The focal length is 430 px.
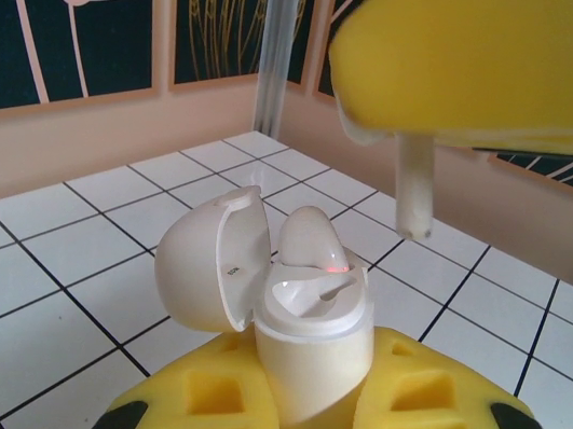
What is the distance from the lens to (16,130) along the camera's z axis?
1.771 ft

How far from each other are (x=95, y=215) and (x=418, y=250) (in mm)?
437

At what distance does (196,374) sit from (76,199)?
0.57 meters

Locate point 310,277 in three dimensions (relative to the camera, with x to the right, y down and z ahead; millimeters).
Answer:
(4, 10, 70)

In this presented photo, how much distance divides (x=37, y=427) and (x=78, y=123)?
41.1 centimetres

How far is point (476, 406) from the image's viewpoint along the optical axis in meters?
0.06

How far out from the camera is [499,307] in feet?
1.71

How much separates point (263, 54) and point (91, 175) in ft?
1.32

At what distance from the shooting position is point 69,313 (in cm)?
41.6

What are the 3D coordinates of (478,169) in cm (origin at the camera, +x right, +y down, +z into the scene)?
(31.3, -7.3, 68.3)

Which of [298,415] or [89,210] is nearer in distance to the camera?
[298,415]

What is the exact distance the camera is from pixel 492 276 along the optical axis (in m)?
0.58

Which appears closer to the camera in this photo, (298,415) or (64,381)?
(298,415)

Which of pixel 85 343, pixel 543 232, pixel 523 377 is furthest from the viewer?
pixel 543 232

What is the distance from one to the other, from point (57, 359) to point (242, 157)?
468 millimetres

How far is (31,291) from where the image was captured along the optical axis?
43.0 cm

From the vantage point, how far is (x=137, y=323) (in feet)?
1.37

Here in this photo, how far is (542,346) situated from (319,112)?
0.55 metres

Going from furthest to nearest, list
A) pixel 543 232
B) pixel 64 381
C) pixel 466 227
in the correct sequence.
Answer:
pixel 466 227, pixel 543 232, pixel 64 381

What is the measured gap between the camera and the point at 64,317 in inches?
16.14

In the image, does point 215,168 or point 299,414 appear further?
point 215,168

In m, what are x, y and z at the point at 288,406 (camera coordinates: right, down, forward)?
(0.000, 0.031, 0.070)

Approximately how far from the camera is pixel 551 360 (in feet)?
1.50
